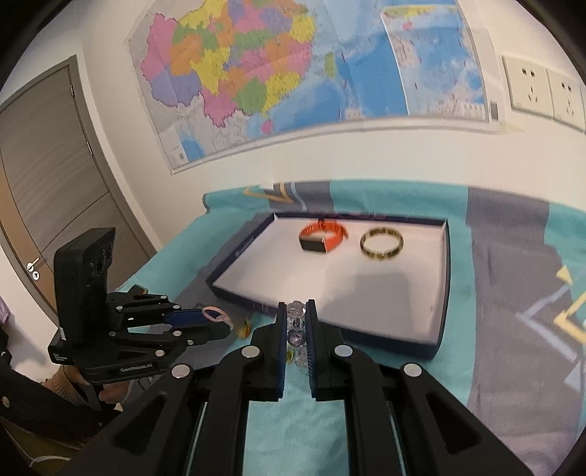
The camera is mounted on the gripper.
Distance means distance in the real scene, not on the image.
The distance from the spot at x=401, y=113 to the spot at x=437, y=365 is 34.0 centimeters.
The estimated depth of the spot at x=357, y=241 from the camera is 31.9 centimeters.
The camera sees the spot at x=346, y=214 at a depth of 33.4 centimeters.
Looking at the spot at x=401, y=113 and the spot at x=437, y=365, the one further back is the spot at x=401, y=113.
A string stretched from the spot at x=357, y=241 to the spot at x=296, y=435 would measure 26.0 centimeters.
